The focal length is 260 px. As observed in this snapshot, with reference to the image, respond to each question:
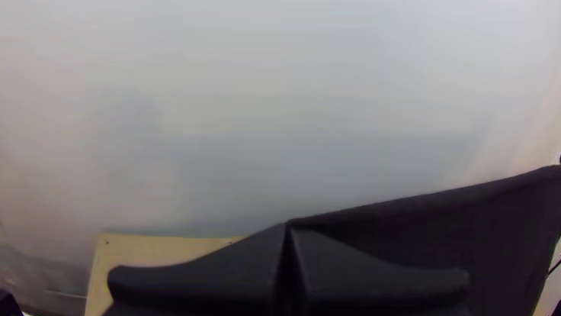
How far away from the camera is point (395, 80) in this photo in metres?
0.458

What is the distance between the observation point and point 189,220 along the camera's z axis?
1.771 feet

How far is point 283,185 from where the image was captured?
0.546 metres

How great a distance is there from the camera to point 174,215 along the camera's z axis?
521 mm

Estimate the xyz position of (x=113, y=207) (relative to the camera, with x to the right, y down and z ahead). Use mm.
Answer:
(-353, 104, 470)

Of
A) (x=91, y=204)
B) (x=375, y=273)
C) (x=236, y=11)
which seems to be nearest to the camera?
(x=375, y=273)

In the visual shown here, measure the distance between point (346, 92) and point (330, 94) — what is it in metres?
0.031

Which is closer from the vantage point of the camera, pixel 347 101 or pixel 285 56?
pixel 285 56

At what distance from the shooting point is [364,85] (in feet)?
1.477

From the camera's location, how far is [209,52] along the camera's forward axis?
1.169 feet

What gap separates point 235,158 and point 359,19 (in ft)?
1.071

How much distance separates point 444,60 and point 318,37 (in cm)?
29.8

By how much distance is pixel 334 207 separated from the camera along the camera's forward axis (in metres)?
0.633

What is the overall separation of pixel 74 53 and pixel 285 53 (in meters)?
0.340

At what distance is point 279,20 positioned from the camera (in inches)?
13.86

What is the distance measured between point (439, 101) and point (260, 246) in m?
0.598

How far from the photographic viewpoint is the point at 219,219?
1.830ft

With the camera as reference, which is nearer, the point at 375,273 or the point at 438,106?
the point at 375,273

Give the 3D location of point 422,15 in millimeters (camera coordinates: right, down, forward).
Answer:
(262, -266, 384)

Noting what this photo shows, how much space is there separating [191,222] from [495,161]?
104.7 cm

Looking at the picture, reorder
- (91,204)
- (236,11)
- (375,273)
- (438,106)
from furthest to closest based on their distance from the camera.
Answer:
(438,106)
(91,204)
(236,11)
(375,273)

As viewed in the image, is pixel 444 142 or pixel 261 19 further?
pixel 444 142

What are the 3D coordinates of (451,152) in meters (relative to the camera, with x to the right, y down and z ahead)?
(0.486, -0.018, 0.636)
